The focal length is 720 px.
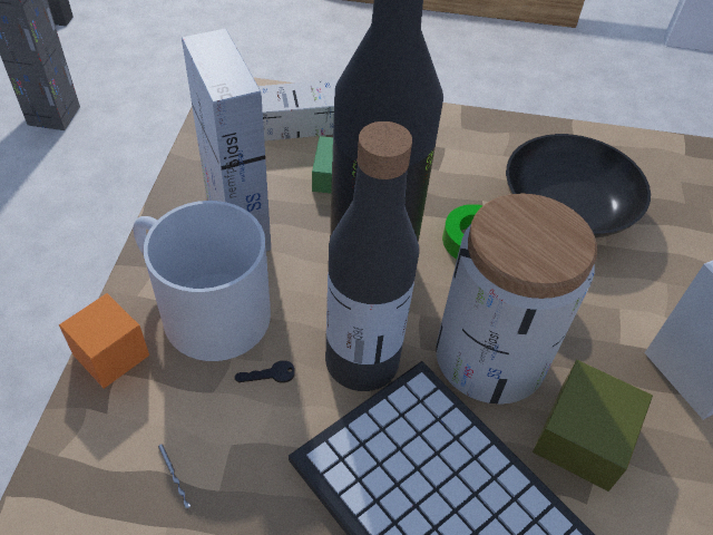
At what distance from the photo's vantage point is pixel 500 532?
0.482 meters

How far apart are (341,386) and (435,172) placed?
0.264m

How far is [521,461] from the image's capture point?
1.703 ft

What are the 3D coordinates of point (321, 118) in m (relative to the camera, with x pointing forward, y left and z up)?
(0.733, 0.036, 0.152)

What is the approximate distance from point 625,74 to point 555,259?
1817 millimetres

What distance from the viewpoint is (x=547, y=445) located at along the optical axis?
20.50 inches

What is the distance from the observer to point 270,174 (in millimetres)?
712

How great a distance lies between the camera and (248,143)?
21.44 inches

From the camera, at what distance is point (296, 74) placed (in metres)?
2.005

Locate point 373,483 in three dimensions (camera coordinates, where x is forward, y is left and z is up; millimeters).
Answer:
(499, -12, -149)

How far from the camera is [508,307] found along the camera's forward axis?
46.4cm

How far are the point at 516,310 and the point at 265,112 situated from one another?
0.365m

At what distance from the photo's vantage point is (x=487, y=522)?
1.605 ft

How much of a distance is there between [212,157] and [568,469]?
0.363m

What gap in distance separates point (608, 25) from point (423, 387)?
2.009 meters

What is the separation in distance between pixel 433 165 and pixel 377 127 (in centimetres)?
33.0

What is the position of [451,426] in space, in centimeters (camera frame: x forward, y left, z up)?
(52.9, -7.0, -11.6)

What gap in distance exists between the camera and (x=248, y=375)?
564mm
